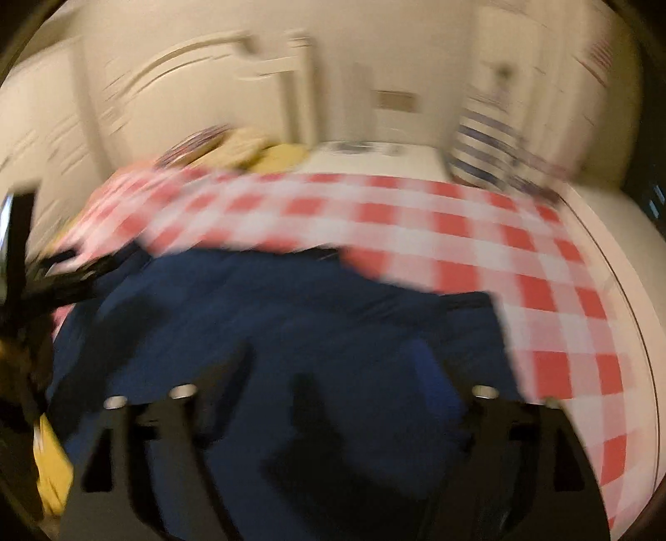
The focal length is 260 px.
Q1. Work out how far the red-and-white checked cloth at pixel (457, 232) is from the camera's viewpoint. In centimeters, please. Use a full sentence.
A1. Seen from the camera, the red-and-white checked cloth at pixel (457, 232) lies at a depth of 31.4 centimeters.

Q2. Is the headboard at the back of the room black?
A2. No, the headboard is a pale cream or white colour.

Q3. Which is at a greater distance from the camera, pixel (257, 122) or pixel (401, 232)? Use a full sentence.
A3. Depth comparison of pixel (257, 122) and pixel (401, 232): the farther is pixel (257, 122).

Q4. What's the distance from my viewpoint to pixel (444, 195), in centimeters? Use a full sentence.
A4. Pixel (444, 195) lies at roughly 38.1 centimeters from the camera.

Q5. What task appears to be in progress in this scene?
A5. Folding or spreading out a garment or cloth.

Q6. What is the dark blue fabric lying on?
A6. The dark blue fabric is lying on a red-and-white checked sheet.

